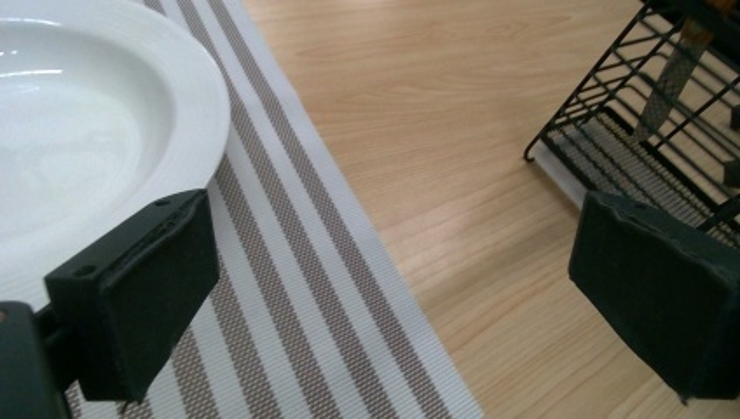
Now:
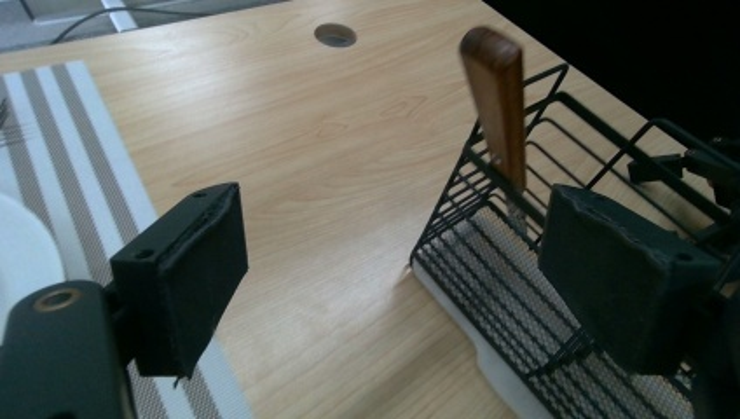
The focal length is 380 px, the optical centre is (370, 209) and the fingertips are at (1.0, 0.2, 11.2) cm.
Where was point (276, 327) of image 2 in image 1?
[404, 185]
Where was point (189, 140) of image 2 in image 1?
[310, 19]
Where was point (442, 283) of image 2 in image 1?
[571, 167]
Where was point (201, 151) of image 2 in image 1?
[322, 30]
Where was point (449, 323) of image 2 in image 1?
[565, 211]
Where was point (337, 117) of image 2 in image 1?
[445, 26]
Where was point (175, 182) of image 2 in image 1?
[299, 52]
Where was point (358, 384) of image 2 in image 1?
[483, 246]
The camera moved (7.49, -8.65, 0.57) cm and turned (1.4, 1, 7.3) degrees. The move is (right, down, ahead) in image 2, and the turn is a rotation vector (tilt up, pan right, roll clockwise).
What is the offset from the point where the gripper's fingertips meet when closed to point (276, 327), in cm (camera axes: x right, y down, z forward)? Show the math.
Match in image 1: (404, 185)
Lens distortion: small
Corrected for the turn = (404, 185) rotated by (-1.4, -1, -7.3) degrees = (395, 191)
Shift in y = 191 − 327 = -136 px
Pixels from centre = 191 − 209 = -18 px
Depth = (focal length × move down − pixels from centre × move ahead) / shift = (380 × (-8.65) − (-18) × 0.57) / (-136) = (-3287 − (-10.26)) / (-136) = -3276.74 / (-136) = 24.1 cm
Right of the camera = (x − centre x) × depth / focal length = (276 − 370) × 24.1 / 380 = -6.0 cm
Down from the camera = (y − centre y) × depth / focal length = (327 − 209) × 24.1 / 380 = 7.5 cm
Offset = (right, down, depth) − fingertips = (-6.0, 7.5, 24.1) − (1.0, 0.2, 11.2) = (-7.0, 7.3, 12.9) cm
Would closing now pinch that exact spot? no
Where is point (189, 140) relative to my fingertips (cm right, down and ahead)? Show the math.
Match in image 1: (310, 19)
Lens distortion: small
Corrected for the turn = (310, 19) rotated by (-1.4, -1, -7.3) degrees = (281, 39)
Shift in y = 39 − 140 = -101 px
Pixels from centre = 39 − 209 = -170 px
Depth = (focal length × move down − pixels from centre × move ahead) / shift = (380 × (-8.65) − (-170) × 0.57) / (-101) = (-3287 − (-96.9)) / (-101) = -3190.1 / (-101) = 31.6 cm
Right of the camera = (x − centre x) × depth / focal length = (189 − 370) × 31.6 / 380 = -15.1 cm
Down from the camera = (y − centre y) × depth / focal length = (140 − 209) × 31.6 / 380 = -5.7 cm
Offset = (right, down, depth) − fingertips = (-15.1, -5.7, 31.6) − (1.0, 0.2, 11.2) = (-16.1, -5.9, 20.4) cm
Would closing now pinch that exact spot? no
